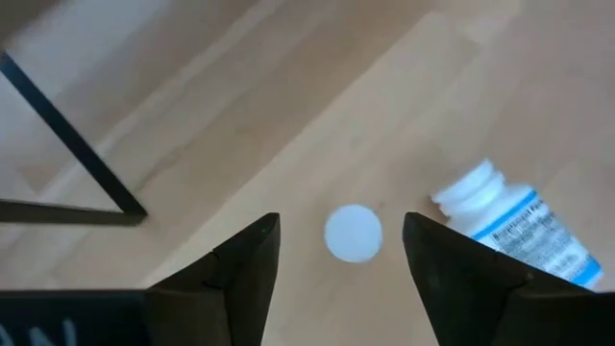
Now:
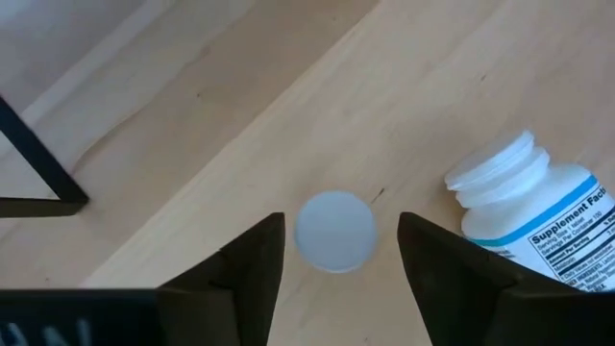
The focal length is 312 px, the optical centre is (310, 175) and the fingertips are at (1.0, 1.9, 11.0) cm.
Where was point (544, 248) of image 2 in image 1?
[502, 243]
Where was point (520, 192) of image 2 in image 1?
[484, 203]
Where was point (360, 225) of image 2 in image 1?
[371, 230]
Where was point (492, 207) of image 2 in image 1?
[466, 214]
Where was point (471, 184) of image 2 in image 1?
[449, 198]
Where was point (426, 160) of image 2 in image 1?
[416, 180]
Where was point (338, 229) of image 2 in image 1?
[356, 231]
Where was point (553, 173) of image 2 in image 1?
[507, 189]
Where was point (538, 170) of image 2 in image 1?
[496, 186]
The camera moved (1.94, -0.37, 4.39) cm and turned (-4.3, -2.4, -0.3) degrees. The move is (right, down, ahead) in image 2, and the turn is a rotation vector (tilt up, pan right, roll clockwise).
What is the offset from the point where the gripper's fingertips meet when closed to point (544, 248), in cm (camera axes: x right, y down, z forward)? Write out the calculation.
In image 1: (502, 243)
Lens distortion: small
Corrected for the turn = (502, 243) rotated by (4.3, 2.4, 0.3) degrees = (517, 221)
Parallax in x = 517 - 544 = -27 px
Pixels from centre = 517 - 310 = 207 px
Depth = (focal length * move right - pixels from centre * move ahead) / parallax = (312 * 1.94 - 207 * 4.39) / (-27) = (605.28 - 908.73) / (-27) = -303.45 / (-27) = 11.2 cm
Right of the camera = (x - centre x) * depth / focal length = (544 - 310) * 11.2 / 312 = 8.4 cm
Down from the camera = (y - centre y) * depth / focal length = (248 - 175) * 11.2 / 312 = 2.6 cm
Offset = (right, down, depth) - fingertips = (8.4, 2.6, 11.2) - (1.0, 1.9, 11.0) = (7.4, 0.7, 0.2) cm
Would closing now pinch that exact spot? no
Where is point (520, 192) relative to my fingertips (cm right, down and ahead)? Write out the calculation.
In image 1: (484, 203)
Lens distortion: small
Corrected for the turn = (484, 203) rotated by (4.3, 2.4, 0.3) degrees = (501, 181)
Parallax in x = 501 - 520 = -19 px
Pixels from centre = 501 - 310 = 191 px
Depth = (focal length * move right - pixels from centre * move ahead) / parallax = (312 * 1.94 - 191 * 4.39) / (-19) = (605.28 - 838.49) / (-19) = -233.21 / (-19) = 12.3 cm
Right of the camera = (x - centre x) * depth / focal length = (520 - 310) * 12.3 / 312 = 8.3 cm
Down from the camera = (y - centre y) * depth / focal length = (192 - 175) * 12.3 / 312 = 0.7 cm
Offset = (right, down, depth) - fingertips = (8.3, 0.7, 12.3) - (1.0, 1.9, 11.0) = (7.3, -1.2, 1.3) cm
Would closing now pinch that exact spot? no
